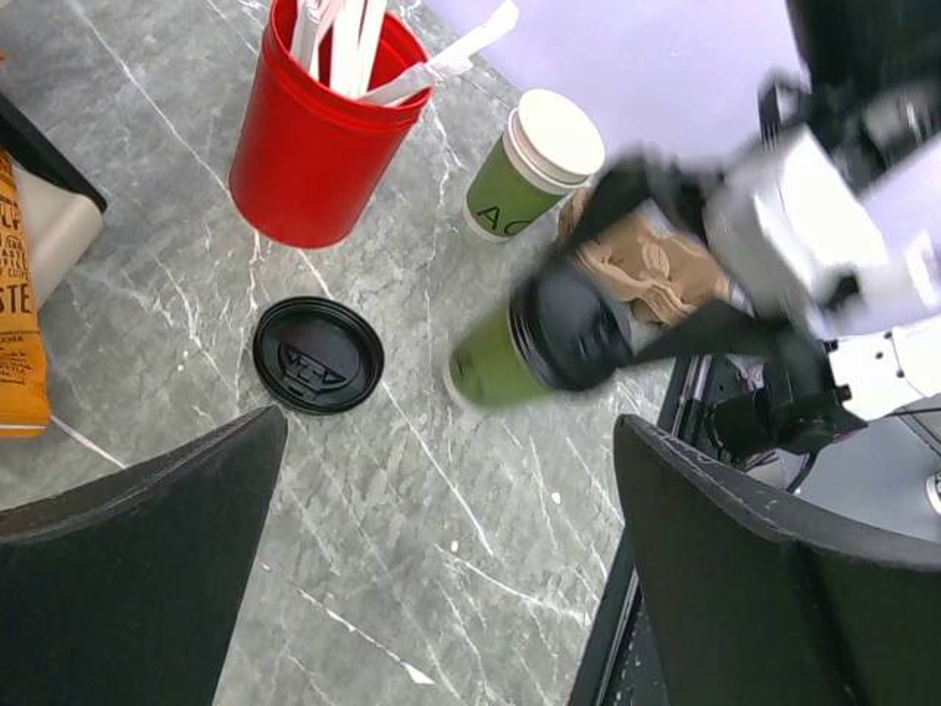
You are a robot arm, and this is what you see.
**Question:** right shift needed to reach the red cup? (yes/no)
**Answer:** No.

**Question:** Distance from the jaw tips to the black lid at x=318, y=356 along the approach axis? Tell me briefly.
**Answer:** About 18.1 centimeters along the axis.

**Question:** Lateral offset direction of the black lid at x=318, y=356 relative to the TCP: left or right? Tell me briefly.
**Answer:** I'd say left.

